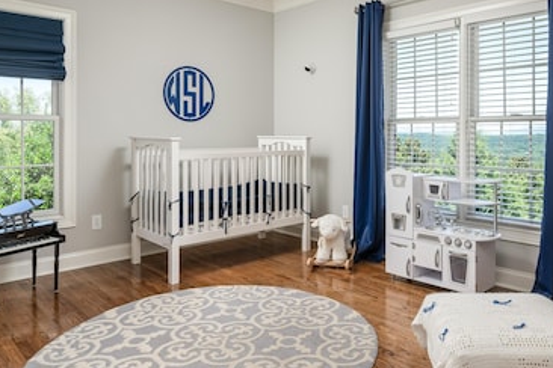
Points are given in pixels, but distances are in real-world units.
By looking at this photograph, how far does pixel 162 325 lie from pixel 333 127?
2.43 m

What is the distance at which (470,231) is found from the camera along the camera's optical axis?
3.13m

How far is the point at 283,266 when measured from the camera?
3866 millimetres

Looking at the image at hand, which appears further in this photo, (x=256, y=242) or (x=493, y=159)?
(x=256, y=242)

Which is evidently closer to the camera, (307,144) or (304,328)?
(304,328)

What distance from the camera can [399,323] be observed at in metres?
2.66

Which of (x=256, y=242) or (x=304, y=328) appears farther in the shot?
(x=256, y=242)

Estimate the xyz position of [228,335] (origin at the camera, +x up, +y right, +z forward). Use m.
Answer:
(-0.78, -0.23, 2.56)

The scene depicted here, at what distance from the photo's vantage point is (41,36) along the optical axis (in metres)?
3.58

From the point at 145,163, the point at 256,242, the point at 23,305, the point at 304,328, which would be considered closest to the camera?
the point at 304,328

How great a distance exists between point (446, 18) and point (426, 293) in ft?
6.77

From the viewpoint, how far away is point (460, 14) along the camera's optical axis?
330 centimetres

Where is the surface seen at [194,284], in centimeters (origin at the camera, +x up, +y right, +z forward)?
(-70, -56, 347)

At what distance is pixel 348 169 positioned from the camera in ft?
14.1

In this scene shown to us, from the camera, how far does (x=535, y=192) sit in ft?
9.95

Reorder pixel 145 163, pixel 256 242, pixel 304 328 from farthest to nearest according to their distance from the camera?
pixel 256 242, pixel 145 163, pixel 304 328

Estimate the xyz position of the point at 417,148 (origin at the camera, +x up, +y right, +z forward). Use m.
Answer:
(0.30, 1.19, 3.77)

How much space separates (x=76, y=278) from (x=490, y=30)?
3528 mm

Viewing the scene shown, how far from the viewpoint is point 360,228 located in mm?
4019

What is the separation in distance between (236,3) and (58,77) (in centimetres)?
187

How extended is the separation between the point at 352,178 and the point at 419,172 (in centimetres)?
68

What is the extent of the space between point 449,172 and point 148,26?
113 inches

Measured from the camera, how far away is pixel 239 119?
15.9 feet
